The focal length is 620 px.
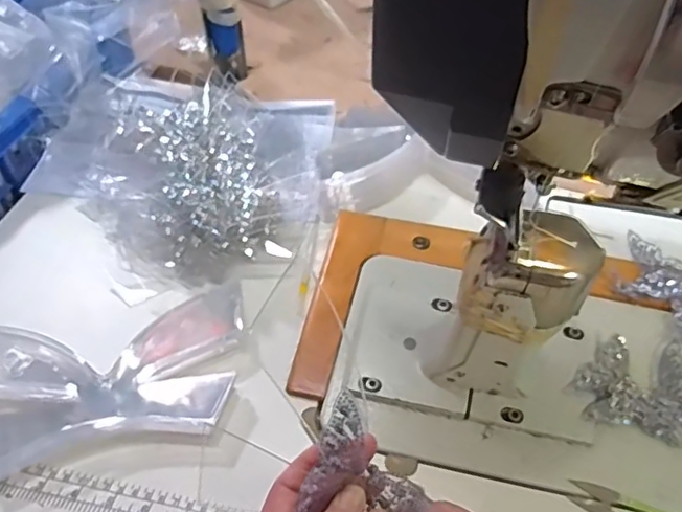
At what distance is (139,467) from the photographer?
0.454 meters

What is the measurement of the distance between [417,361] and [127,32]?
1.666ft

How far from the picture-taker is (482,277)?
36.8 centimetres

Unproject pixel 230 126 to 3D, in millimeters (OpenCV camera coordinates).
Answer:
(-111, -132, 649)

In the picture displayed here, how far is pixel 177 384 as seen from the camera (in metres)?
0.486

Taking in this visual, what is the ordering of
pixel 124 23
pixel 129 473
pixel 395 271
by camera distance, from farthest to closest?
pixel 124 23 > pixel 395 271 > pixel 129 473

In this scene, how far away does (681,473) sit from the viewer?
1.468ft

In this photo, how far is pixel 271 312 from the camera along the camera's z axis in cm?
54.4

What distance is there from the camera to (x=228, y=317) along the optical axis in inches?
20.82

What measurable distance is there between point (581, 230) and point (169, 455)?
1.073 feet

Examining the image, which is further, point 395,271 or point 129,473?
point 395,271

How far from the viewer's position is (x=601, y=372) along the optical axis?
48.3 cm

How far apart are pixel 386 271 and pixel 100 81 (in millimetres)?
409

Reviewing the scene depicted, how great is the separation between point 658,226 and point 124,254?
523 millimetres

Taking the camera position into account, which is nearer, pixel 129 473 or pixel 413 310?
pixel 129 473

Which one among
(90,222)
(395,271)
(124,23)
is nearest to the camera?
(395,271)

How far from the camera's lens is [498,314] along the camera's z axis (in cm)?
38.1

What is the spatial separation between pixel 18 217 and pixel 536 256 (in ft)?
1.652

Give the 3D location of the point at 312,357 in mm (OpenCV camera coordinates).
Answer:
(-23, 84, 511)

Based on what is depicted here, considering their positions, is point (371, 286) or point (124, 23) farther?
point (124, 23)

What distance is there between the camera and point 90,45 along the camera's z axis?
687 millimetres

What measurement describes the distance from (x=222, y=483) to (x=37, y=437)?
138mm

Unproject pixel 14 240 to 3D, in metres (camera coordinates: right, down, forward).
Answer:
(-0.301, -0.014, 0.602)
